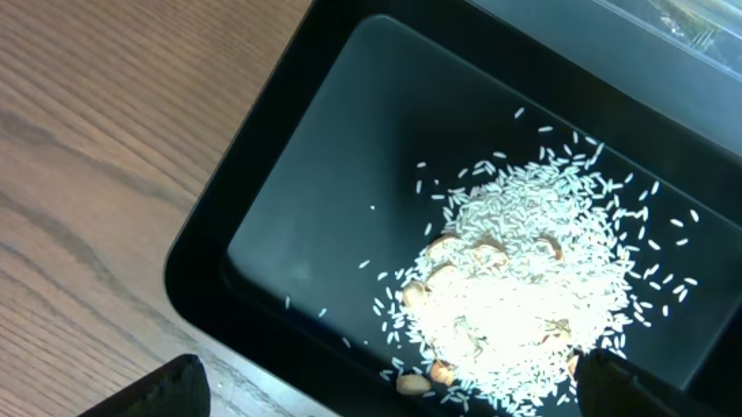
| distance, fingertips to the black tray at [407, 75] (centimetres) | 17.3 |
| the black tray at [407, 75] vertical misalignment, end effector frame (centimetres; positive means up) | 3.8 |
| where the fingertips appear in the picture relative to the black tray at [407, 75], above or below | below |
